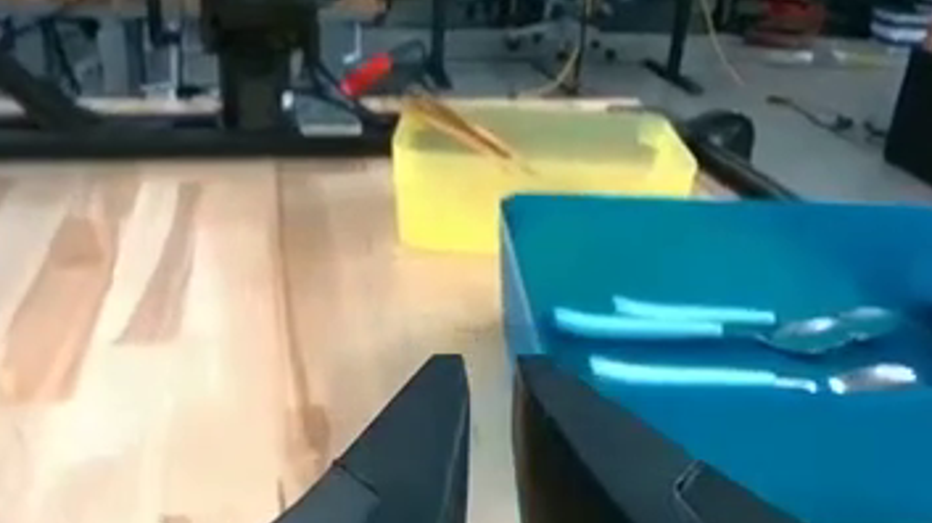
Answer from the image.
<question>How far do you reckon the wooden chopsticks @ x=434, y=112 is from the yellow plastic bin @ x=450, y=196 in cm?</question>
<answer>about 9.4 cm</answer>
